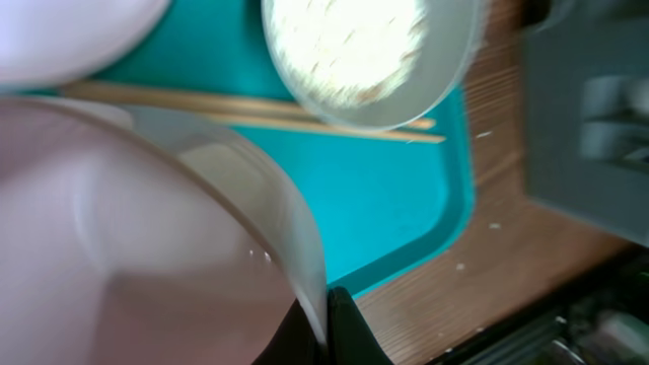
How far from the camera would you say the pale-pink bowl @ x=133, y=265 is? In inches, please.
6 inches
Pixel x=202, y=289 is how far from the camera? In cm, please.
15 centimetres
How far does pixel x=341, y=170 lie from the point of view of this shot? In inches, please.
9 inches
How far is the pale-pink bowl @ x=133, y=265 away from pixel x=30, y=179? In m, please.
0.05 metres
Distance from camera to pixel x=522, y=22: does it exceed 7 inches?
Yes
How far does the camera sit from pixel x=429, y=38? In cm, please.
20 centimetres
